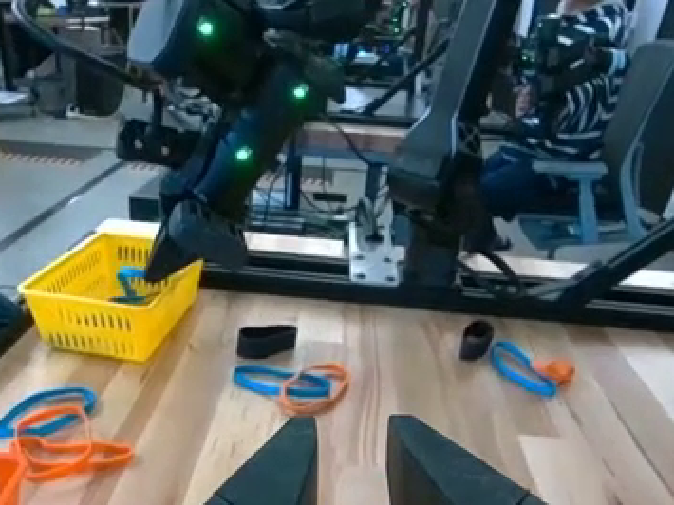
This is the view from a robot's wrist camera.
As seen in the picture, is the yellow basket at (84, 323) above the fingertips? Yes
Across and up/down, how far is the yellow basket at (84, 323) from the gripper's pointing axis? Left: 184 mm, down: 99 mm
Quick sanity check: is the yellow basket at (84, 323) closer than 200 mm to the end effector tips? No
